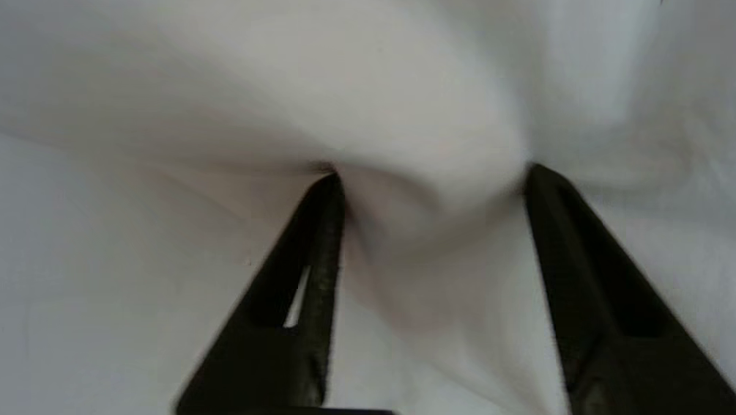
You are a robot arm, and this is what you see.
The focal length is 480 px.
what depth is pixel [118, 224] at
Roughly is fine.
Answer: about 0.14 m
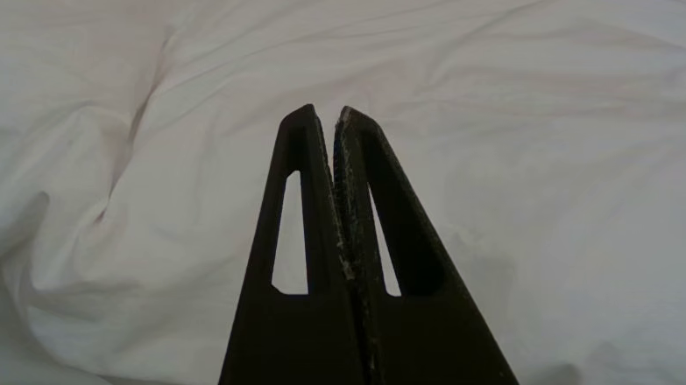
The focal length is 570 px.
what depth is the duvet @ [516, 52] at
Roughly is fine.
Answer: about 0.48 m
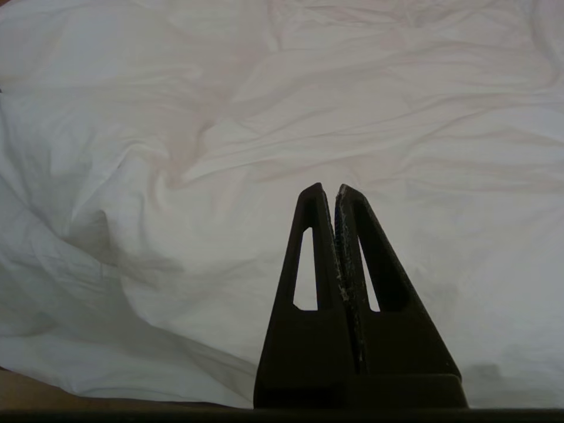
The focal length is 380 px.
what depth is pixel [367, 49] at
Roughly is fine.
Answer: about 0.72 m
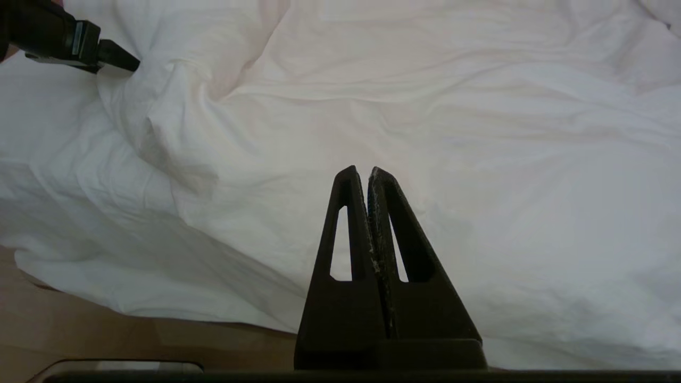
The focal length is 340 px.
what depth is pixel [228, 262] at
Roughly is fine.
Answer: about 0.46 m
